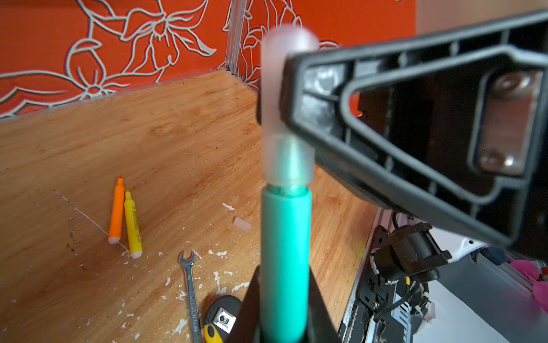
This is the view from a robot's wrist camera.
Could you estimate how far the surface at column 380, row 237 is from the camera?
approx. 0.48 m
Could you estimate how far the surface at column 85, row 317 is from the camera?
approx. 0.25 m
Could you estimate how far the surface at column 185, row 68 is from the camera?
approx. 0.65 m
